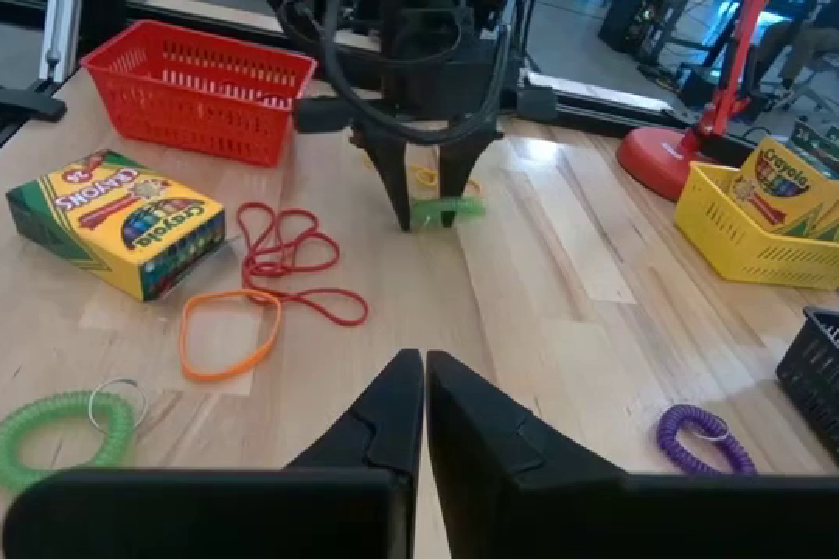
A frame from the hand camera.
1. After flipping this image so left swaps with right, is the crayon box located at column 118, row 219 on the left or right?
right
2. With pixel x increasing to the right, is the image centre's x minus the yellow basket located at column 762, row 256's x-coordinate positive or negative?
negative
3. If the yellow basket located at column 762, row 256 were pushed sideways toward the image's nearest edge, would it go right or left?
right
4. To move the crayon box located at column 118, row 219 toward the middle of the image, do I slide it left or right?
right
